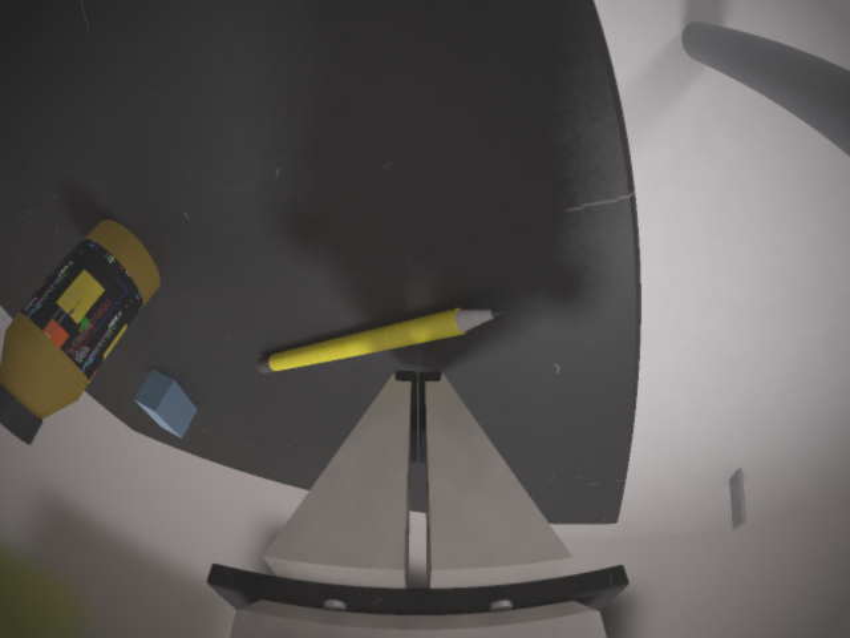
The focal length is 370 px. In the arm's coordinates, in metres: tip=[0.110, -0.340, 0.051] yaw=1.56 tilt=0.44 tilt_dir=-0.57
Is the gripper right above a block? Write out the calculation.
Block: at (166, 403)
Where the gripper would land: (425, 363)
Error right in the image ≈ -0.221 m
Error up in the image ≈ -0.125 m
Image right, in the arm's axes = (cos(yaw), sin(yaw)) = (cos(1.56), sin(1.56)) = (0.011, 1.000)
Image up, in the arm's axes = (-sin(yaw), cos(yaw)) = (-1.000, 0.011)
Move = error right × image right + error up × image up = -0.221 × (0.011, 1.000) + (-0.125) × (-1.000, 0.011) = (0.123, -0.222) m
New position = tip + move = (0.110, -0.340) + (0.123, -0.222) = (0.233, -0.562) m
Distance to move = √(0.123² + (-0.222)²) = 0.254 m
Lined up (within 0.02 m)? 0.254 ≥ 0.02, so no
